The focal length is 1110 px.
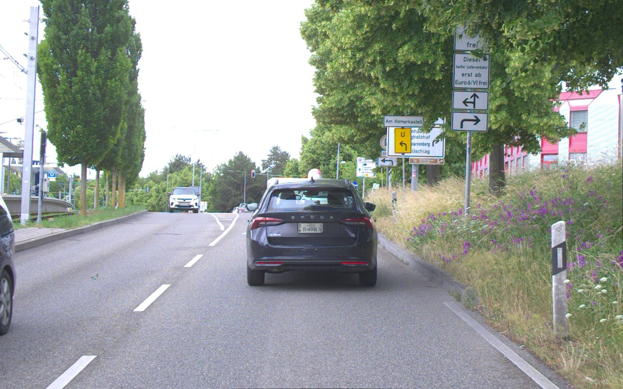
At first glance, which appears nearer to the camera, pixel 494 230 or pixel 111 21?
pixel 494 230

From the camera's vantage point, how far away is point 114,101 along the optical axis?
139 feet

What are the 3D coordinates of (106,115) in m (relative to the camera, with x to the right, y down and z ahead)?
(-7.60, -2.78, 41.69)

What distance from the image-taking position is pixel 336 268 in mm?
13756

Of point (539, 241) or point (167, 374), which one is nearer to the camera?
point (167, 374)

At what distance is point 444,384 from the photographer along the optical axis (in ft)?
26.8

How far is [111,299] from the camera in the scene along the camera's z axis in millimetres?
13639

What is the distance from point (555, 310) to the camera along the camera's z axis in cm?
1156

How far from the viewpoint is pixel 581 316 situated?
36.0 feet

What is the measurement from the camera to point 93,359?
914cm

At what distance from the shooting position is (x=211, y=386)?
8043mm

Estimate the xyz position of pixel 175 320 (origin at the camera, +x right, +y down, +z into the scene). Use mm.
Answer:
(-1418, 1364, 11737)

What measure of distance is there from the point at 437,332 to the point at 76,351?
354 centimetres

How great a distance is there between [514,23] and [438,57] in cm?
1351

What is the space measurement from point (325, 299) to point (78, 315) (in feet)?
10.2

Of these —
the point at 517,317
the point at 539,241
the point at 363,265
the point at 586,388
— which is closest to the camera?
the point at 586,388

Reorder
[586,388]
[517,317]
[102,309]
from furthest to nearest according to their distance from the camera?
[102,309] → [517,317] → [586,388]

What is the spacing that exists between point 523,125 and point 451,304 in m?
12.0

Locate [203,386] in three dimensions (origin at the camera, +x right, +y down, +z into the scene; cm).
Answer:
(-77, 142, 810)

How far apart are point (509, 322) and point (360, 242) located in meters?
3.24

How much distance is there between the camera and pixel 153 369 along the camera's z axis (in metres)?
8.79

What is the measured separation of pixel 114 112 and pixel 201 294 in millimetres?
28525

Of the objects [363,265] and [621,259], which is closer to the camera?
[621,259]
